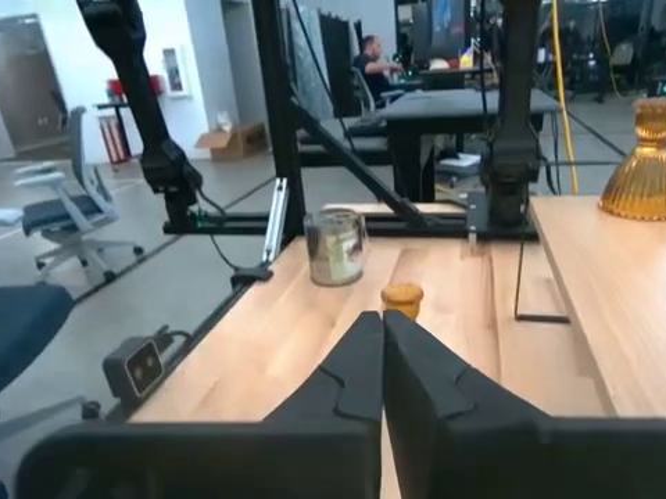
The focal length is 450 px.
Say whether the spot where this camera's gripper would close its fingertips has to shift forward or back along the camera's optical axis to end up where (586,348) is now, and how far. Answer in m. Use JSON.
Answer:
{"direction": "forward", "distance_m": 0.124}

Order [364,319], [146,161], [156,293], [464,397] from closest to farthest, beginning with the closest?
1. [464,397]
2. [364,319]
3. [146,161]
4. [156,293]

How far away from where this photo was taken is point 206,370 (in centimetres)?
48.1

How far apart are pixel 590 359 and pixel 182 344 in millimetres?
430

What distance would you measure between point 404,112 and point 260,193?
337.9 cm

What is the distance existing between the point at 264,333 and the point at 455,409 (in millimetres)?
492

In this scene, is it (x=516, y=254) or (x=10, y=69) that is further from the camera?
(x=10, y=69)

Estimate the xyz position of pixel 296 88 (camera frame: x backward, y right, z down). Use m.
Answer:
(-0.751, -0.061, -0.269)

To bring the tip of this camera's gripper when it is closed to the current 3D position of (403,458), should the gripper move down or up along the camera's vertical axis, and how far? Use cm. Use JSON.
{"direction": "down", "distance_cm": 1.9}

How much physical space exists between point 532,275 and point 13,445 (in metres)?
1.610

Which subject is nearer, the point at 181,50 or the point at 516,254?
the point at 516,254

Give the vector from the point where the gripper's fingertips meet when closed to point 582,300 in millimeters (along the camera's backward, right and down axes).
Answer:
(-158, 138, 11)

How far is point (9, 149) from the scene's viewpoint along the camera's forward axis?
5.198 m

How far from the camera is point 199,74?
5.436m

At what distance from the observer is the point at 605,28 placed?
202.48 inches

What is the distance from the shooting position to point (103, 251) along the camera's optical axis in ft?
10.686

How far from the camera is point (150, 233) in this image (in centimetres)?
355.4

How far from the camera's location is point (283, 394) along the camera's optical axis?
434 millimetres

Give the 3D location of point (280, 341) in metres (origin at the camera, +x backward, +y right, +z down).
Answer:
(-0.517, -0.059, 0.106)

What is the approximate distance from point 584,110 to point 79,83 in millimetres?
6046

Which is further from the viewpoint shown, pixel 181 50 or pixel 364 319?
pixel 181 50

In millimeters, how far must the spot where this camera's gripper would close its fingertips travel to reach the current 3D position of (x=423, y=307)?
463

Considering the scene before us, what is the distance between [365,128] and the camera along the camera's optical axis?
136.4cm

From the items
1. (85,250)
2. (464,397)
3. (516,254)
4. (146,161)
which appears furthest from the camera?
(85,250)

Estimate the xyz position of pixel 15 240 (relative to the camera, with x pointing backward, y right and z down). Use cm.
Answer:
(-351.4, -246.8, -7.0)

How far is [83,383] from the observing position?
1879mm

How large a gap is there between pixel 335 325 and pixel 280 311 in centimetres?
8.1
